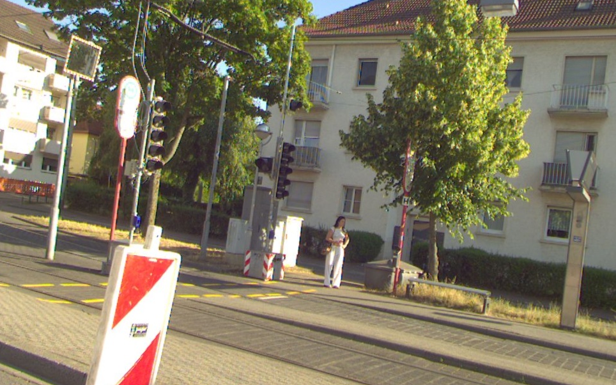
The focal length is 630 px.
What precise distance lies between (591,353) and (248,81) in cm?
1300

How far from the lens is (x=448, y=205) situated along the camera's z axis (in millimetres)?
15809

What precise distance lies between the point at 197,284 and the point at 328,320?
3.98 metres

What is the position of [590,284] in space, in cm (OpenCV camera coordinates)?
(893, 283, 2020)

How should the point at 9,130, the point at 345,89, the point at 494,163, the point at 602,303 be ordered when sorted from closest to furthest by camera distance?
the point at 494,163
the point at 602,303
the point at 345,89
the point at 9,130

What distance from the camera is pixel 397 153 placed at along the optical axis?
15353 mm

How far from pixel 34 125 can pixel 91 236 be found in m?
39.3

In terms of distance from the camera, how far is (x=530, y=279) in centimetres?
2153

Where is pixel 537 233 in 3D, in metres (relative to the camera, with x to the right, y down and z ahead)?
(9.08, 1.59, 25.21)

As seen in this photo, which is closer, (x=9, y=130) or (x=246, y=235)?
(x=246, y=235)

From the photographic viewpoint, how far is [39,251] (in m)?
14.3

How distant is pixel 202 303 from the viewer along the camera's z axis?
1001 cm

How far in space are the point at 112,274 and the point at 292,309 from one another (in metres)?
3.52

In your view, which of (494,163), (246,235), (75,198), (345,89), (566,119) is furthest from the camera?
(75,198)

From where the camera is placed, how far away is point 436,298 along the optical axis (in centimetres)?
1469

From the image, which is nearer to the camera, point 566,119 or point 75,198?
point 566,119

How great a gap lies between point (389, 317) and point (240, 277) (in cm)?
444

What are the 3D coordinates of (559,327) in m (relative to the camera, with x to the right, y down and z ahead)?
(5.22, 2.69, 13.23)

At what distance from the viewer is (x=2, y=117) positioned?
5157 cm

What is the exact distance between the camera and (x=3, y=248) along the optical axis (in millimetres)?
13831

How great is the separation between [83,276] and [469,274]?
48.9 feet

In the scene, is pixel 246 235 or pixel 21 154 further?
pixel 21 154

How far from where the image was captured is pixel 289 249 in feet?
60.7
